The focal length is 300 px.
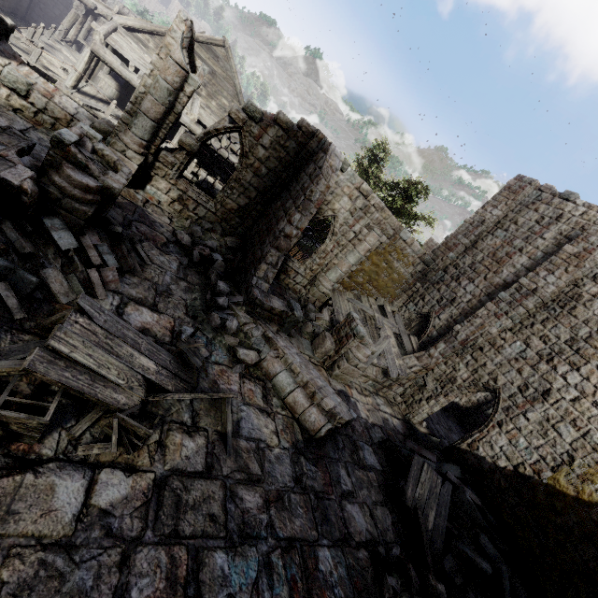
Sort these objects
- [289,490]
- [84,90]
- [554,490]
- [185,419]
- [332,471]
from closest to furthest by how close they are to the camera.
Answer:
1. [185,419]
2. [289,490]
3. [332,471]
4. [554,490]
5. [84,90]

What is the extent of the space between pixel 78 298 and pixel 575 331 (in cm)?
1541

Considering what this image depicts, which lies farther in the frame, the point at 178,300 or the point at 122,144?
the point at 122,144

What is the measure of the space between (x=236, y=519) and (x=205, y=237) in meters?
9.12

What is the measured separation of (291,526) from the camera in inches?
235

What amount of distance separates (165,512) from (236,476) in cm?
155

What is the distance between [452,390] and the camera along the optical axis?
1341cm

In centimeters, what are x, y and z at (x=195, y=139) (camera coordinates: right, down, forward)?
(-373, -576, 1081)

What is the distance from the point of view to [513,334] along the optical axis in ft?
41.6

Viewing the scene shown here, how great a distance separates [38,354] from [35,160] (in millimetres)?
7146

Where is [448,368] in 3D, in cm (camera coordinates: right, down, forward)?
(697, 326, 1399)

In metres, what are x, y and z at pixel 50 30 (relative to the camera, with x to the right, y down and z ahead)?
(-12.96, -14.04, 15.62)

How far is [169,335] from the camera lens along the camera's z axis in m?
7.19

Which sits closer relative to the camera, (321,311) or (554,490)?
(554,490)

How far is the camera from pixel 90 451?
171 inches

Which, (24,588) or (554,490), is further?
(554,490)

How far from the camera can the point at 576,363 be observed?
10820 millimetres

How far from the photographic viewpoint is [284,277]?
15.3 m

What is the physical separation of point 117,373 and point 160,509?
221 cm

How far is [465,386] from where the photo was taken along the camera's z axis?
516 inches

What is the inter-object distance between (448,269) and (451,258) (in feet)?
2.08

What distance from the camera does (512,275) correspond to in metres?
13.8

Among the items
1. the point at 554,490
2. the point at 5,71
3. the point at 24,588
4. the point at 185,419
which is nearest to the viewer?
the point at 24,588
